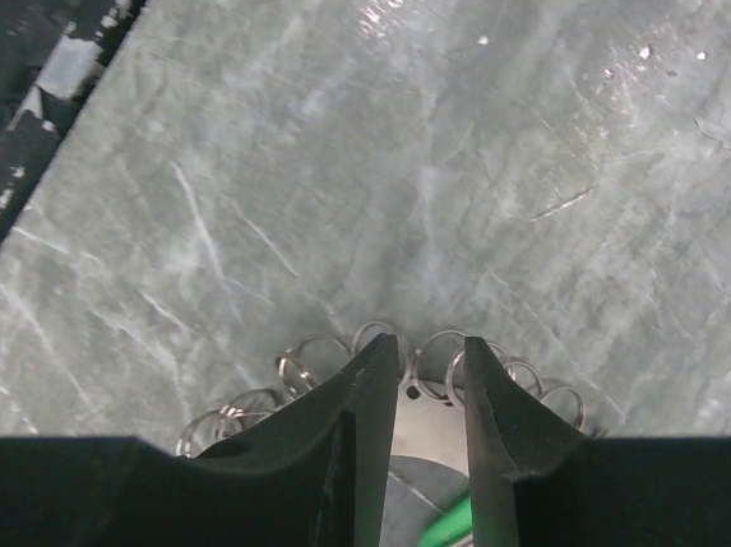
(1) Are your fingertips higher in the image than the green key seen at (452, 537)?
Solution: yes
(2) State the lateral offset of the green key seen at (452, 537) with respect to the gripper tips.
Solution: 7 mm right
